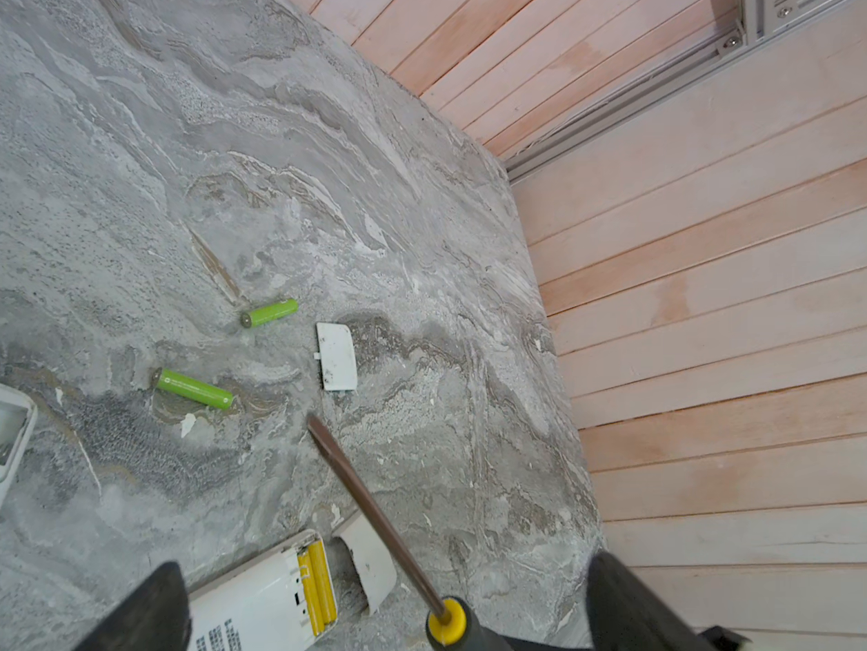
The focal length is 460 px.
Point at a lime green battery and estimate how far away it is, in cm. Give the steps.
Pixel: (176, 383)
Endpoints: (158, 377), (232, 402)
Size in the image = sqrt((232 - 158)^2 + (402 - 377)^2) = 78 px
Real size: about 4.1 cm
Depth = focal length * real size / size in the image = 460 * 4.1 / 78 = 24.2 cm
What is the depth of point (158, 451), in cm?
23.9
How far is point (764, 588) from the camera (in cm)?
61.7
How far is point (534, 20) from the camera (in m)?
0.583
